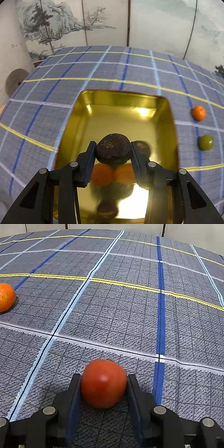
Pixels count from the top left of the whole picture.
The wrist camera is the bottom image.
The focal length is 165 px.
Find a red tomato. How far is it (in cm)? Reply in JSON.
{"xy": [104, 383], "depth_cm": 9.8}
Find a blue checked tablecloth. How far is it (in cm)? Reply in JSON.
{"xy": [185, 322], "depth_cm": 17.2}
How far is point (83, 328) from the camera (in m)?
0.16
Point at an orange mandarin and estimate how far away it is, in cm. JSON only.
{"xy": [1, 297], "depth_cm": 16.5}
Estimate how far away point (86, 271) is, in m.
0.24
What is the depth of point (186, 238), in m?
0.59
